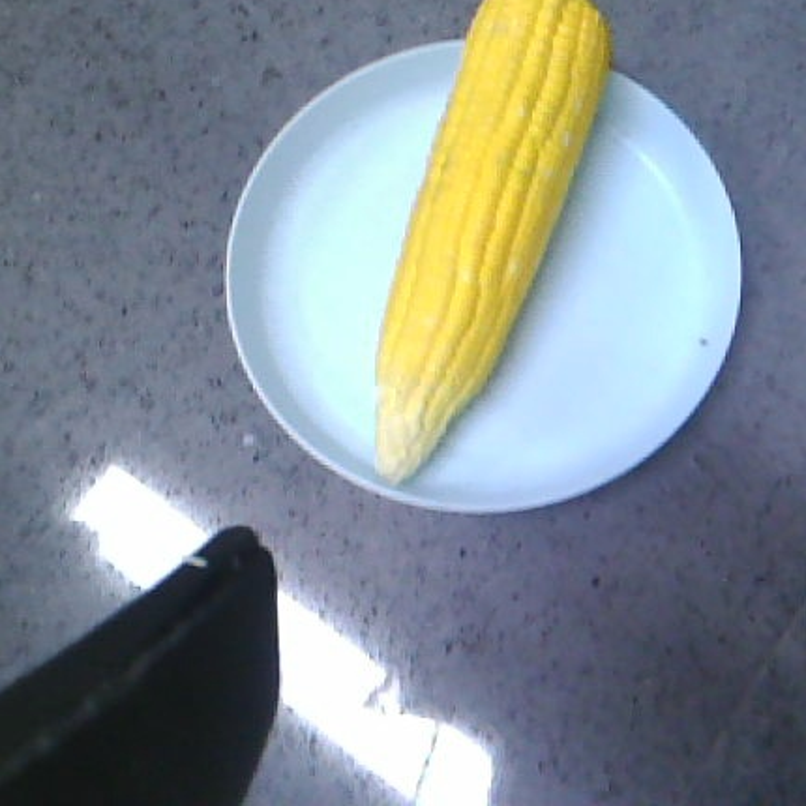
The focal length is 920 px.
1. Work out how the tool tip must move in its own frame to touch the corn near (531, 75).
0.5 cm left, 4.3 cm up, 22.1 cm forward
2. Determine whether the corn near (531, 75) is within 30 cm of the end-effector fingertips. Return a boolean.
True
